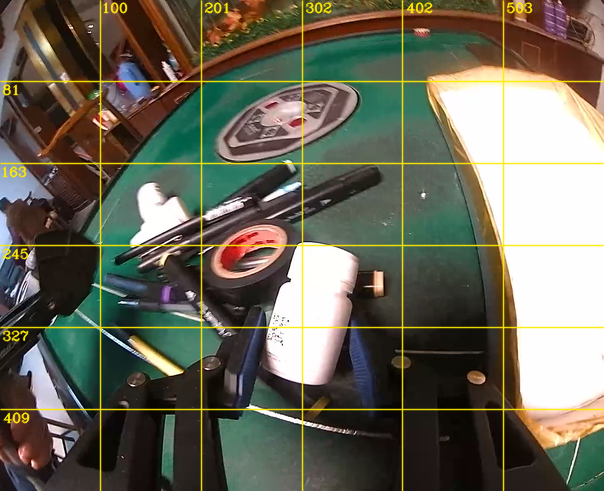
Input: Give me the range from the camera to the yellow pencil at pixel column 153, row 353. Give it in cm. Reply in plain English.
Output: Somewhere near 15.3 centimetres.
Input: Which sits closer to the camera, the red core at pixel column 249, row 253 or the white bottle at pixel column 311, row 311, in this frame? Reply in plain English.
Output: The white bottle sits closer.
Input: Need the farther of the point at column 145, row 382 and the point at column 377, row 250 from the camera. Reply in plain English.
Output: Looks like the point at column 377, row 250.
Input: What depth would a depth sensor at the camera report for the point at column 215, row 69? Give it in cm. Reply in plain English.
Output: I'd estimate 114.6 centimetres.
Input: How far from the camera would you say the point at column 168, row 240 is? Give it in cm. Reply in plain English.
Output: 18.9 centimetres or so.
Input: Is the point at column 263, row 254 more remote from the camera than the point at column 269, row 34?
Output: no
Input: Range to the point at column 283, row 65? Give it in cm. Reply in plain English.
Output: It's roughly 45.6 centimetres from the lens.
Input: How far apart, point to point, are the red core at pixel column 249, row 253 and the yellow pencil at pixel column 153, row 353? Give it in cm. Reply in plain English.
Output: About 10.6 centimetres apart.
